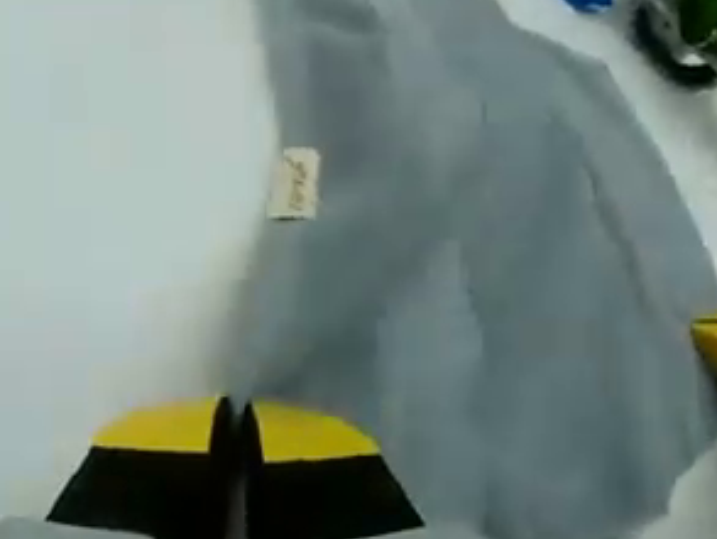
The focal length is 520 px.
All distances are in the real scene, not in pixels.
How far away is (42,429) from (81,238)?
0.232 ft

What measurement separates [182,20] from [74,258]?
0.151 m

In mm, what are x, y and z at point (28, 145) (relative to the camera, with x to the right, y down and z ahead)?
(-127, -46, 168)

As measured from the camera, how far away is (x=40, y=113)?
176 mm

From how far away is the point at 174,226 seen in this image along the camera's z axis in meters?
0.187

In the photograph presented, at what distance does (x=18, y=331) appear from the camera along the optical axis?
141 mm

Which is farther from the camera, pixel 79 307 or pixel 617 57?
pixel 617 57

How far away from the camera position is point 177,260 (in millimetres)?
181

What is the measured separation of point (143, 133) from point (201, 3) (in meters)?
0.108

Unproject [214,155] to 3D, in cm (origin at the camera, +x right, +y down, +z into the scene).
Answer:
(-6.1, -4.8, 21.0)

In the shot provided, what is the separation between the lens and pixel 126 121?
0.643ft

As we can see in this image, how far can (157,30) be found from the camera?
22.9 cm

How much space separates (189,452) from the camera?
9.6 centimetres

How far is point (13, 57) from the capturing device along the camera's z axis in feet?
0.591

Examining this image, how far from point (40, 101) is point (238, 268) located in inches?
4.35

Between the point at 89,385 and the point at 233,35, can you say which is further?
the point at 233,35

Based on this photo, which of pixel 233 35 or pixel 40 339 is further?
pixel 233 35

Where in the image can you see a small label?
(289, 184)
